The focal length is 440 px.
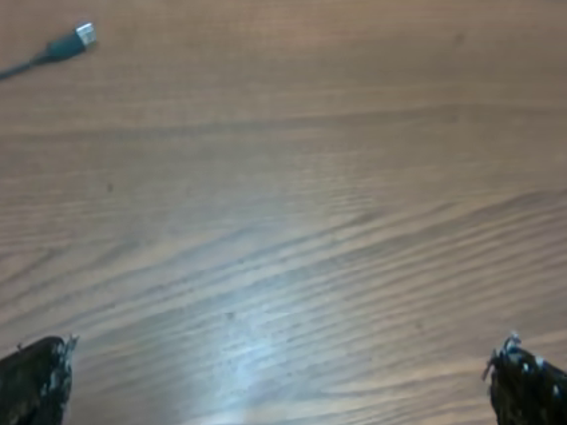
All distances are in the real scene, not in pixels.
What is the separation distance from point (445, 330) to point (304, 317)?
0.108 m

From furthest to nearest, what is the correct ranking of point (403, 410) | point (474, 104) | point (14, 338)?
point (474, 104) → point (403, 410) → point (14, 338)

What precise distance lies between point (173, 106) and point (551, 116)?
0.371 meters

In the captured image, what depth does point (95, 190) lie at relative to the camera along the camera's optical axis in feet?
1.000

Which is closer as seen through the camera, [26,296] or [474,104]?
[26,296]

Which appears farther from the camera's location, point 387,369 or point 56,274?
point 387,369

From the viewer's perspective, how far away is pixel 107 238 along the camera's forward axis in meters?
0.293

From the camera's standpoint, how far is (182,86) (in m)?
0.355

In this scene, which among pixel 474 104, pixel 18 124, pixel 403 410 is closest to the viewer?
pixel 403 410

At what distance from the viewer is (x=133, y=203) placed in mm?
307

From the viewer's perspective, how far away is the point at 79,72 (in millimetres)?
340

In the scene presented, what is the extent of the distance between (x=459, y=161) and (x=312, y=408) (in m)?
0.246

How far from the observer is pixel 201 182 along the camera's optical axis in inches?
12.79

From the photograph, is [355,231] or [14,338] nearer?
[14,338]

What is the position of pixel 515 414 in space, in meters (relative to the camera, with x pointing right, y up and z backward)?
(0.047, -0.041, -0.087)

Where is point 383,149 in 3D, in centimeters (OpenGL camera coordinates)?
(8.6, 5.5, -37.3)

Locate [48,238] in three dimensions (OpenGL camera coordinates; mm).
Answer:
(-154, -17, -285)

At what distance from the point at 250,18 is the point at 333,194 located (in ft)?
0.620

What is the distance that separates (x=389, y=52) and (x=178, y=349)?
331mm

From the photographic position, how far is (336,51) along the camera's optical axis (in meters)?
0.407

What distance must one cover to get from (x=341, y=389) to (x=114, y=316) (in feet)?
0.508

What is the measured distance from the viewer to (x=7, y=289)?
0.268m

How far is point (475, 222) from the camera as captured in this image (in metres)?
0.364
